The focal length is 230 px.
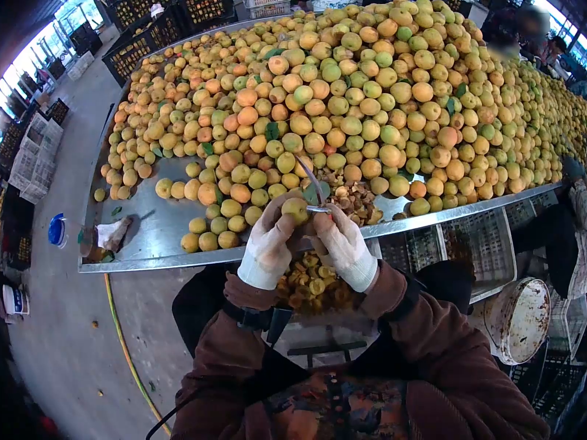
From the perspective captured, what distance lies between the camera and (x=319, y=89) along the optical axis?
0.44 metres

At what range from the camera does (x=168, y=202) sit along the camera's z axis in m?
0.55

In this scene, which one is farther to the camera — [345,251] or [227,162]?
[227,162]

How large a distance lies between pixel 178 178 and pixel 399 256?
0.85m

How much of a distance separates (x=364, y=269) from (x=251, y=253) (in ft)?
0.51

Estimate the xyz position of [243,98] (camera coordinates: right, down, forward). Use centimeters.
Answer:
(-12.0, -28.1, 46.3)

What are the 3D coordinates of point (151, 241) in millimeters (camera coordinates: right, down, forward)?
(-381, 59, 515)

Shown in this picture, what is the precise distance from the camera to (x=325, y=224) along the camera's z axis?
10.97 inches

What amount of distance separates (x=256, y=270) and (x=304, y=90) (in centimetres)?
37.6

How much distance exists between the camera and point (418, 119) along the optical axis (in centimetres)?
41.9

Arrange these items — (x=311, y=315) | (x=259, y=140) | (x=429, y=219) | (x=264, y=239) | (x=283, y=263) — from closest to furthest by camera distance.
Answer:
(x=264, y=239)
(x=283, y=263)
(x=429, y=219)
(x=259, y=140)
(x=311, y=315)

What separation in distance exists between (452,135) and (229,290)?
562 mm

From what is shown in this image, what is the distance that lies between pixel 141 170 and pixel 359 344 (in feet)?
3.00

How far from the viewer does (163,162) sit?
570mm

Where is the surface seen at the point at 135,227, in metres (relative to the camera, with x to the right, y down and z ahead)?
(-0.452, 0.025, 0.529)

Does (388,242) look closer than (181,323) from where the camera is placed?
No

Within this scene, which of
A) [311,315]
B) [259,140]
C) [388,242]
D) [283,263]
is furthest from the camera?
[388,242]

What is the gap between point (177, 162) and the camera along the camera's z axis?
575 millimetres

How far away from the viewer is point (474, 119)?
1.232 ft

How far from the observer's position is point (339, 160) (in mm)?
497

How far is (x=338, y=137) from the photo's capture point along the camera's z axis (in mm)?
470

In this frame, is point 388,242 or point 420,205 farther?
point 388,242

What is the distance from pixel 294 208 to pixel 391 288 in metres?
0.17
